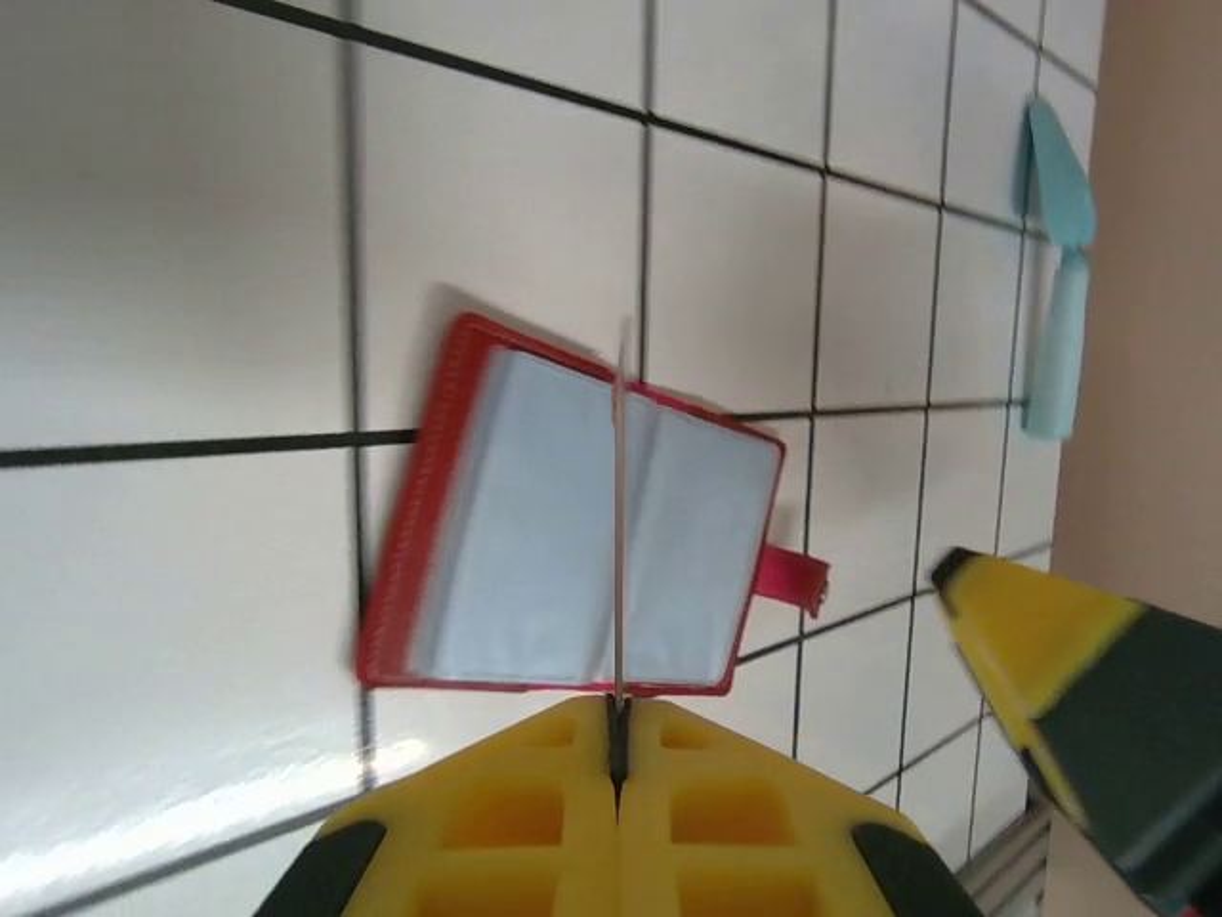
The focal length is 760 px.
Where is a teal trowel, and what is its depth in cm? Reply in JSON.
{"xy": [1066, 201], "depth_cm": 42.0}
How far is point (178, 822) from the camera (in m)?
0.178
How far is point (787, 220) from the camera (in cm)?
29.7
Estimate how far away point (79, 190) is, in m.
0.152
